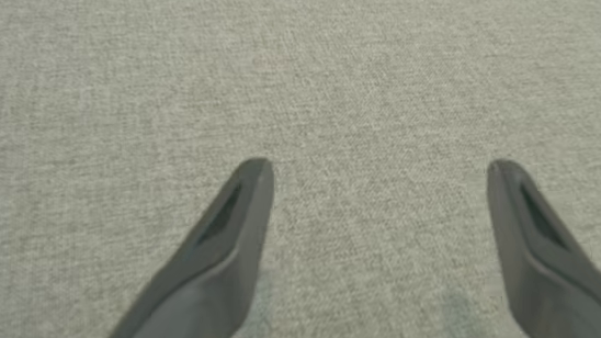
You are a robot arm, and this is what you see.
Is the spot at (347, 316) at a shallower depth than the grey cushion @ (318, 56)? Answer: Yep
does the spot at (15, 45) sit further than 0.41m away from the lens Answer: Nope
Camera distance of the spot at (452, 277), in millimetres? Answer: Roughly 124mm
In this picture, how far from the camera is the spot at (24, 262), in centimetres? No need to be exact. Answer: Roughly 12cm
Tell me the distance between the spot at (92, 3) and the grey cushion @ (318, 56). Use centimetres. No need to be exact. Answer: Roughly 8cm
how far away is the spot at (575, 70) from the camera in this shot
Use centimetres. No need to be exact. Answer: Roughly 19cm
